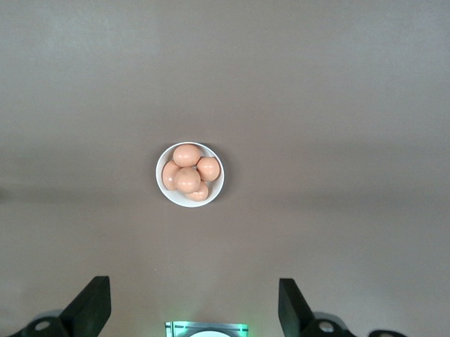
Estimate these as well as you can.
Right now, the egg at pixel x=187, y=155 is 13.2 in from the gripper tips.
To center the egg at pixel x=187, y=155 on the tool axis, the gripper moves 1.4 in to the left and 2.4 in up.
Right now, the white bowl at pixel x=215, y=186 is 13.9 in from the gripper tips.
